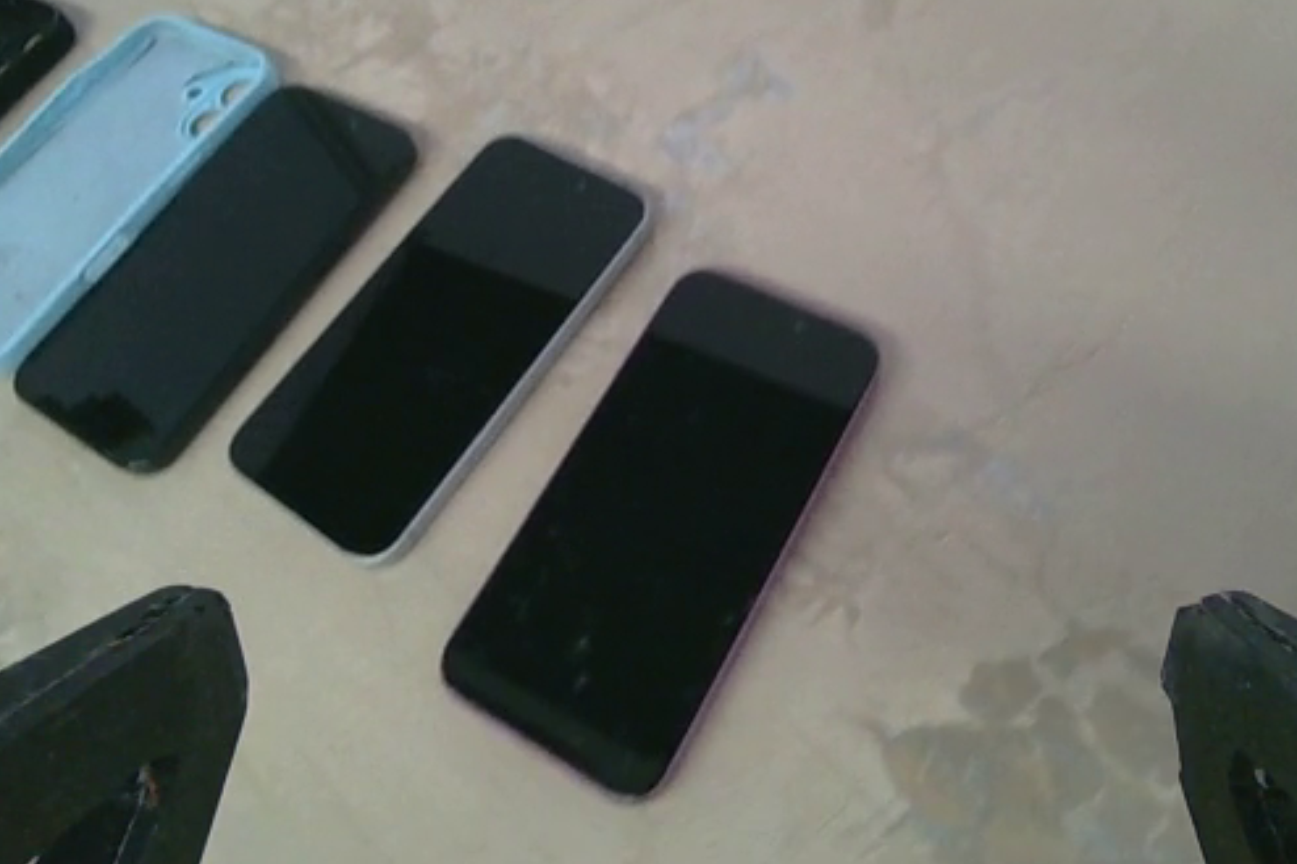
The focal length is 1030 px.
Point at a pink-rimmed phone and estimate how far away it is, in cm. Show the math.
Position in the image: (665, 523)
Edge pixels: (537, 742), (800, 305)
Apparent size = √((800 - 537)² + (742 - 305)²) = 510 px
True size ≈ 14.4 cm
Depth = focal length · true size / apparent size = 1030 · 14.4 / 510 = 29.1 cm
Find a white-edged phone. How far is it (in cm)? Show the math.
Position in the image: (439, 345)
Edge pixels: (300, 519), (577, 166)
Apparent size = √((577 - 300)² + (519 - 166)²) = 449 px
True size ≈ 14.3 cm
Depth = focal length · true size / apparent size = 1030 · 14.3 / 449 = 32.8 cm
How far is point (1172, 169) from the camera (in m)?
0.34
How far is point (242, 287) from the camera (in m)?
0.34
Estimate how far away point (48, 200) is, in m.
0.38
